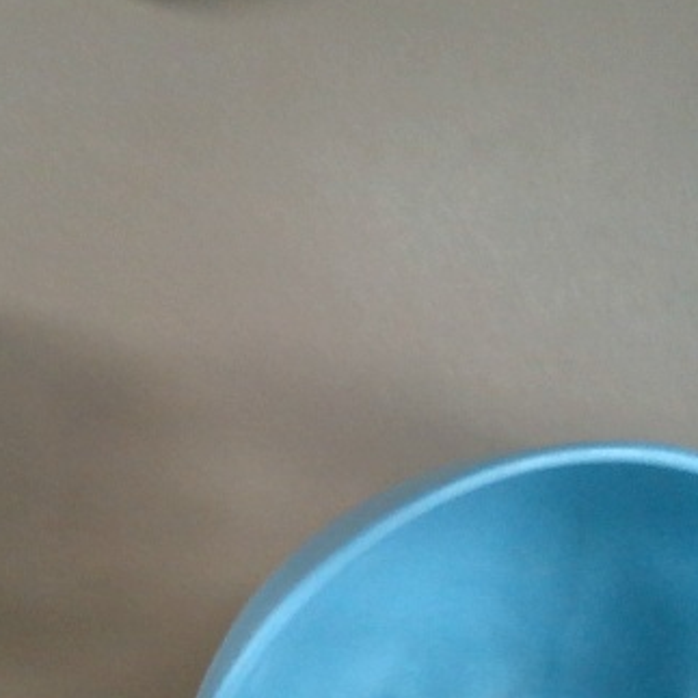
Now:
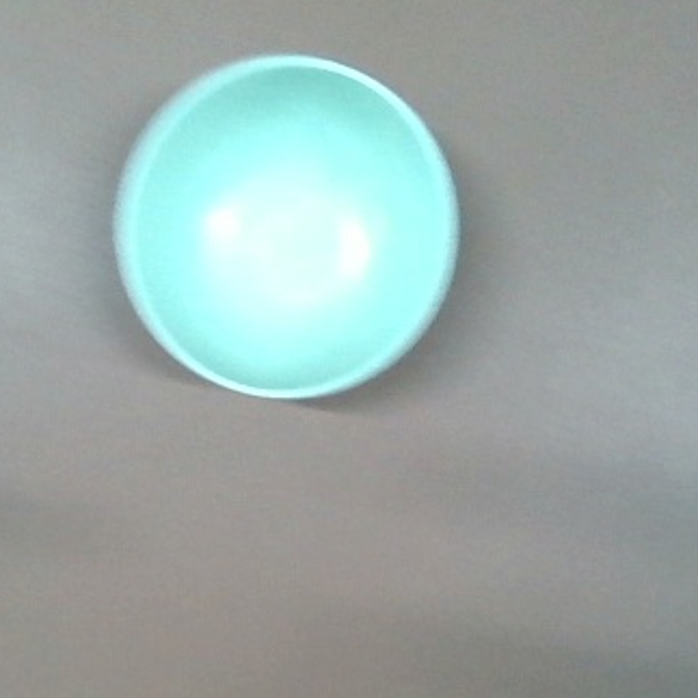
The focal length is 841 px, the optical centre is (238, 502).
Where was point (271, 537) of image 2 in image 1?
[64, 193]
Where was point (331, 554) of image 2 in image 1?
[148, 225]
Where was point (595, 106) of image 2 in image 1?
out of view
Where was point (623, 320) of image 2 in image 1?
out of view
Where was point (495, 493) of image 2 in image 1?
[366, 156]
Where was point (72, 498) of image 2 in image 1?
out of view
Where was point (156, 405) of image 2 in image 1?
out of view
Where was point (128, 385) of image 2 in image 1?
out of view
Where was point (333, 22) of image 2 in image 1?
out of view
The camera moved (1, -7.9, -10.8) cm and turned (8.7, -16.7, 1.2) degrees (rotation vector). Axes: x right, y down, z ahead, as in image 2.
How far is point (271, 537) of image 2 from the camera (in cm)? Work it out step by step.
Match in image 1: (64, 193)
Lens distortion: small
Corrected for the turn = (64, 193) rotated by (-8.7, 16.7, -1.2) degrees = (309, 337)
Parallax in y = 337 − 537 = -200 px
Pixels from centre = 337 − 502 = -165 px
Depth = (focal length × move down − pixels from centre × move ahead) / parallax = (841 × (-7.9) − (-165) × (-10.8)) / (-200) = (-6643.9 − 1782) / (-200) = -8425.9 / (-200) = 42.1 cm
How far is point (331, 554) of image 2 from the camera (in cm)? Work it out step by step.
Match in image 1: (148, 225)
Lens distortion: small
Corrected for the turn = (148, 225) rotated by (-8.7, 16.7, -1.2) degrees = (390, 359)
Parallax in y = 359 − 554 = -195 px
Pixels from centre = 359 − 502 = -143 px
Depth = (focal length × move down − pixels from centre × move ahead) / parallax = (841 × (-7.9) − (-143) × (-10.8)) / (-195) = (-6643.9 − 1544.4) / (-195) = -8188.3 / (-195) = 42.0 cm
